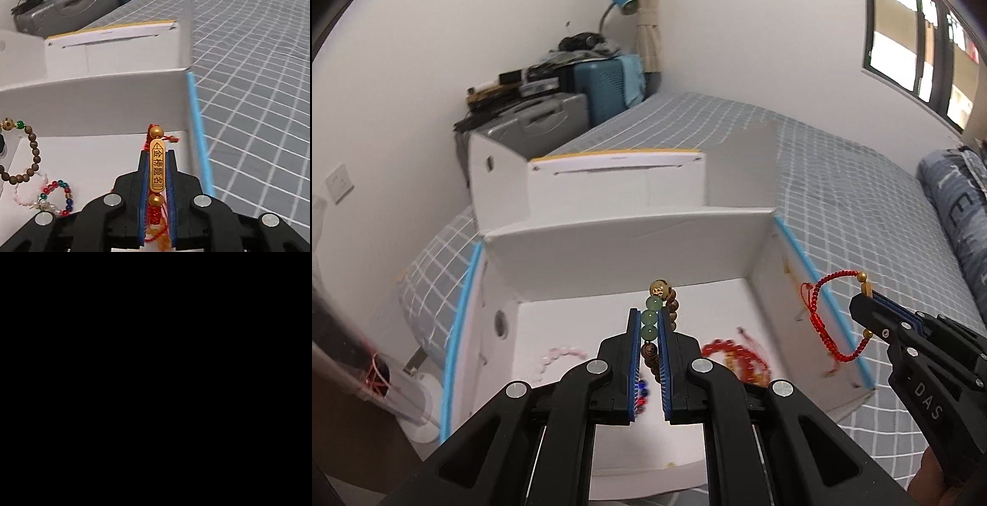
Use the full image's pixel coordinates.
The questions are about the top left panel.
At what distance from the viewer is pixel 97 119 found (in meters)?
0.336

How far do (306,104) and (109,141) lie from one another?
382mm

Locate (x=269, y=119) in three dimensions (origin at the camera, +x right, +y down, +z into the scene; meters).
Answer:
(0.201, -0.008, 0.351)

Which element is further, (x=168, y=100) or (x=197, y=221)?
(x=168, y=100)

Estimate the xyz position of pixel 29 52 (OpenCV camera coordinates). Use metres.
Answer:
(-0.289, -0.161, 0.420)

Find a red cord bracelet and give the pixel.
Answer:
[157,171]

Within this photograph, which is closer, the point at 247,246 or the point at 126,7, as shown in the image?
the point at 247,246

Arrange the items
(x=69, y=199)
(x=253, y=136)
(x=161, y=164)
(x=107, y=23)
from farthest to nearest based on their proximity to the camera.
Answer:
1. (x=107, y=23)
2. (x=253, y=136)
3. (x=69, y=199)
4. (x=161, y=164)

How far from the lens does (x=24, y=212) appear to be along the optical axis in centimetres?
28.0

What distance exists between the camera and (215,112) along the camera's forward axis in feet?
1.233

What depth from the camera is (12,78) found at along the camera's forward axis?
14.14 inches

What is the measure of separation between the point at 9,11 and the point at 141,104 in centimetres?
89.1

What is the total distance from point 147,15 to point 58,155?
2.050 feet

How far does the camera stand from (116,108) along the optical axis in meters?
0.318

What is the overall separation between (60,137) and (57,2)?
0.621 m

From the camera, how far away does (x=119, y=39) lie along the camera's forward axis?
1.565 ft

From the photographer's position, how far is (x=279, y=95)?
391 mm

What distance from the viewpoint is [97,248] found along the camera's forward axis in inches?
2.12
